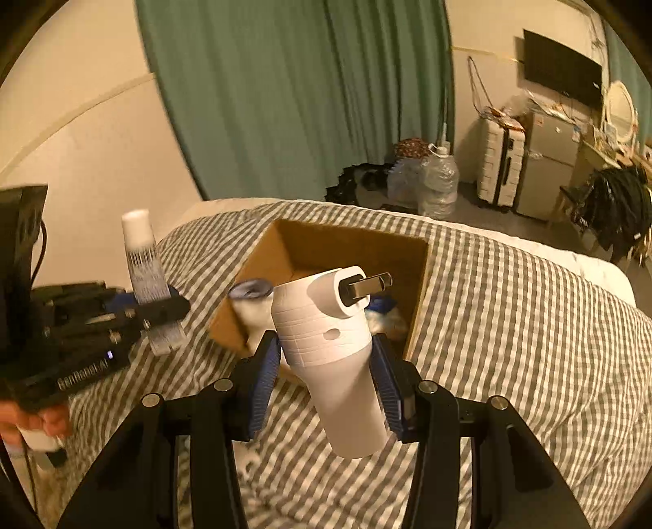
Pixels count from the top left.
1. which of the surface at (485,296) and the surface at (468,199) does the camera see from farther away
the surface at (468,199)
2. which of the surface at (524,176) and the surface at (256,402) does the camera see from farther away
the surface at (524,176)
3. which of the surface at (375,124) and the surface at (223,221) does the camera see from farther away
the surface at (375,124)
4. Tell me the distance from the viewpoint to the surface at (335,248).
approx. 354 millimetres
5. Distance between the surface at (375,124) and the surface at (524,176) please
approx. 1303 millimetres
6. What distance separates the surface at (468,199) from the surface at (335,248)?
approx. 1725 millimetres
